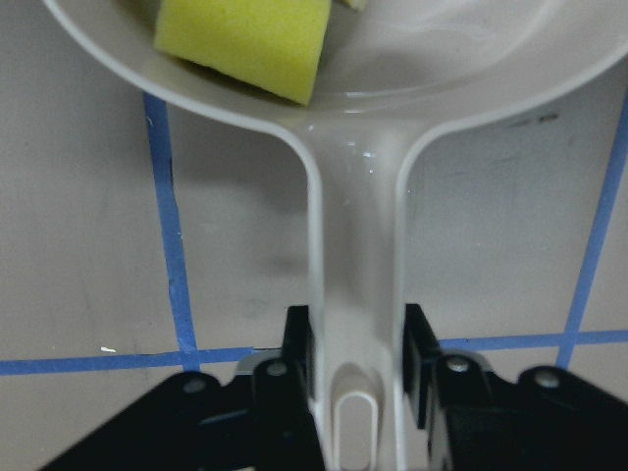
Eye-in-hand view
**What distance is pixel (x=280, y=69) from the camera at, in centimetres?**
17.2 centimetres, roughly.

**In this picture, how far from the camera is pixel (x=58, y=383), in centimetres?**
About 26.5 centimetres.

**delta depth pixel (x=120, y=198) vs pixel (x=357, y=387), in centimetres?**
Roughly 7.0 centimetres farther from the camera.

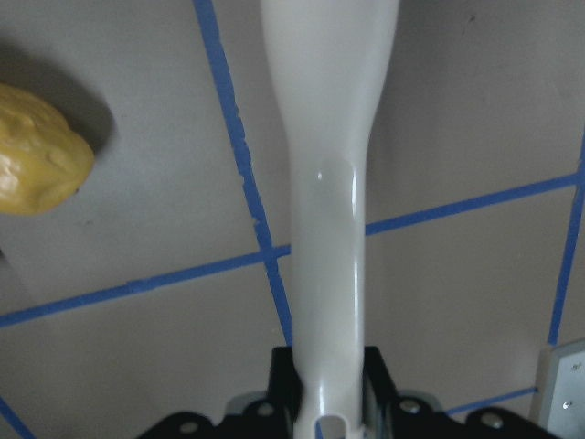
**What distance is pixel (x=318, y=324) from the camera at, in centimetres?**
12.8 centimetres, roughly.

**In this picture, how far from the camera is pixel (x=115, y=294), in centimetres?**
About 30.3 centimetres.

